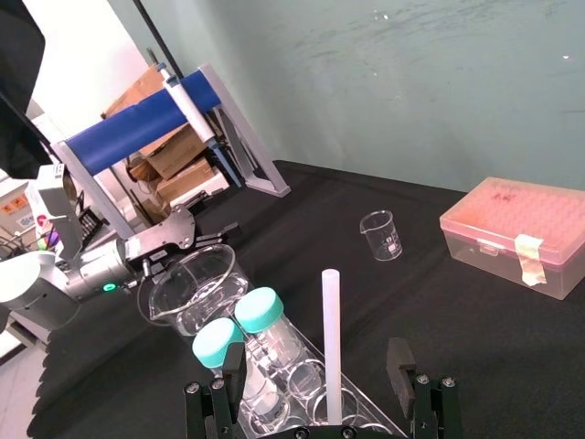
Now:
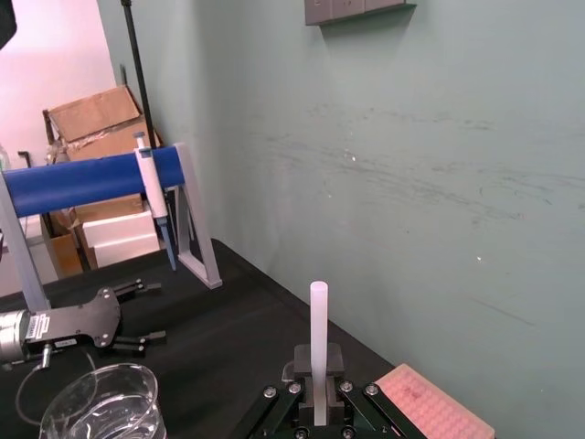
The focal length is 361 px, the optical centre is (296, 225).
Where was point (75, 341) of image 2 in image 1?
[165, 252]
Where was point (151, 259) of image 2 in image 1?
[224, 195]
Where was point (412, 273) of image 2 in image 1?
[489, 116]
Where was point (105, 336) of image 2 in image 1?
[187, 239]
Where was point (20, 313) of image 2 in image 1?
[114, 240]
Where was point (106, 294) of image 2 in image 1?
[178, 210]
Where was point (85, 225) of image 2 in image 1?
[171, 203]
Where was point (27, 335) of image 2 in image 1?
[126, 255]
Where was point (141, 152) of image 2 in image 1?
[168, 82]
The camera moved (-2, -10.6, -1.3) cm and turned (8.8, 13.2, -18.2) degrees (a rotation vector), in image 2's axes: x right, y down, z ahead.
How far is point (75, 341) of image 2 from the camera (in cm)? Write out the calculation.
Same point in image 1: (165, 252)
Lens distortion: small
Corrected for the turn = (165, 252) rotated by (-8.8, -13.2, 18.2) degrees = (47, 252)
Shift in y = 252 - 341 = -89 px
Pixels from centre = 252 - 225 = 27 px
Depth = (focal length * move down - pixels from centre * move ahead) / shift = (361 * (-10.6) - 27 * (-1.3)) / (-89) = (-3826.6 - (-35.1)) / (-89) = -3791.5 / (-89) = 42.6 cm
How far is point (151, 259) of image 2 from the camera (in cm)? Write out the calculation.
Same point in image 1: (224, 195)
Lens distortion: small
Corrected for the turn = (224, 195) rotated by (-8.8, -13.2, 18.2) degrees = (139, 213)
Shift in y = 213 - 259 = -46 px
Pixels from centre = 213 - 225 = -12 px
Depth = (focal length * move down - pixels from centre * move ahead) / shift = (361 * (-10.6) - (-12) * (-1.3)) / (-46) = (-3826.6 - 15.6) / (-46) = -3842.2 / (-46) = 83.5 cm
